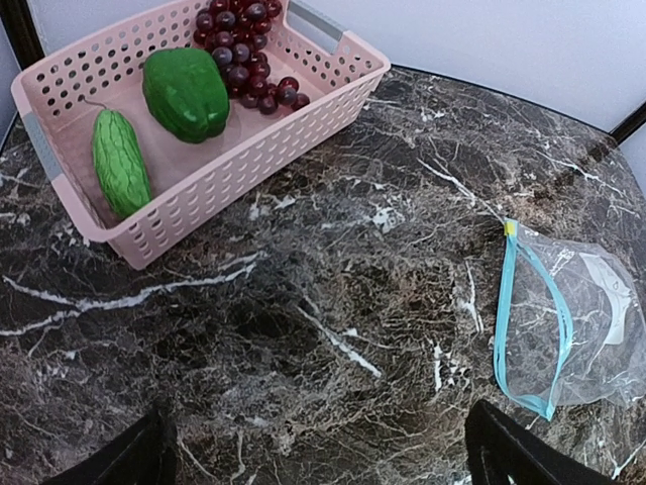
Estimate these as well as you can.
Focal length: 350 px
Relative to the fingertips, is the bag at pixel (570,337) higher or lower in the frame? higher
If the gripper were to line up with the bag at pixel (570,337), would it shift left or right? right
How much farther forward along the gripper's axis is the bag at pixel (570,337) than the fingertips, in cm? 10.9
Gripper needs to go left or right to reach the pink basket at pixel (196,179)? left
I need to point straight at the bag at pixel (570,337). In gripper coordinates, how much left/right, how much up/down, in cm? right 20.4, down 7.2
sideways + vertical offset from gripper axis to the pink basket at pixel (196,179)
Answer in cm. left 7.5, up 4.2
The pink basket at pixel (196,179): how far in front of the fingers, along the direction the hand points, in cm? 13.5
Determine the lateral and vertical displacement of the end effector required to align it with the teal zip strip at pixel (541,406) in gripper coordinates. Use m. right 0.188, down 0.130
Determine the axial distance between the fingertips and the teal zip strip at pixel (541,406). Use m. 0.089
